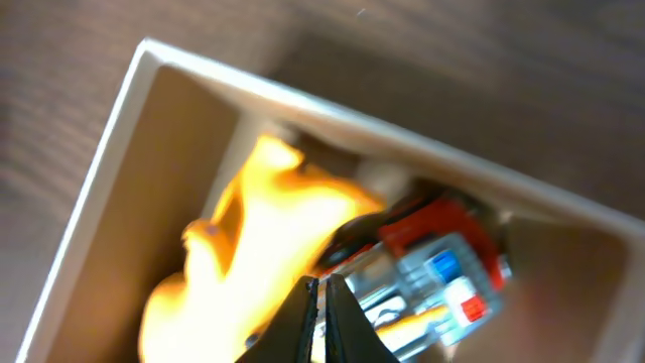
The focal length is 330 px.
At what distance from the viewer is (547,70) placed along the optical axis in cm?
19.9

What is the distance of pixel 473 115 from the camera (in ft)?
0.667

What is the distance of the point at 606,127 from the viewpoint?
195 mm

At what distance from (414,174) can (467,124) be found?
46 millimetres

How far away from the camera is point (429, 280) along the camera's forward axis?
13.4cm

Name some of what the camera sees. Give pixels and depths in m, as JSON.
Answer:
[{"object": "yellow toy", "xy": [272, 222], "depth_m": 0.148}, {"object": "container", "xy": [161, 151], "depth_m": 0.158}]

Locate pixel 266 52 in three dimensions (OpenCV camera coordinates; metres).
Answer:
(-0.036, -0.086, 0.221)

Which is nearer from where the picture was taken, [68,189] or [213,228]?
[213,228]

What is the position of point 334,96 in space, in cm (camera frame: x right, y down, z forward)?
(0.9, -5.4, 21.3)

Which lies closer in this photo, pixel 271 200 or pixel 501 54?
pixel 271 200

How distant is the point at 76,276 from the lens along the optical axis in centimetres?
14.0

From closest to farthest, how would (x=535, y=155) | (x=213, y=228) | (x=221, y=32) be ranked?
1. (x=213, y=228)
2. (x=535, y=155)
3. (x=221, y=32)

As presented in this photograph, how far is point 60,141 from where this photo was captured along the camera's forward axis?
0.231m

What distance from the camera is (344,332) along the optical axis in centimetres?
6.5

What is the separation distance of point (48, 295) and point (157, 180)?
0.210 feet

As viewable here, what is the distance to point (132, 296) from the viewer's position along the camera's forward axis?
0.183m

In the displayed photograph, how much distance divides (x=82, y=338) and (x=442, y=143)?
0.223 metres

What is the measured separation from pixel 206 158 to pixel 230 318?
95 millimetres
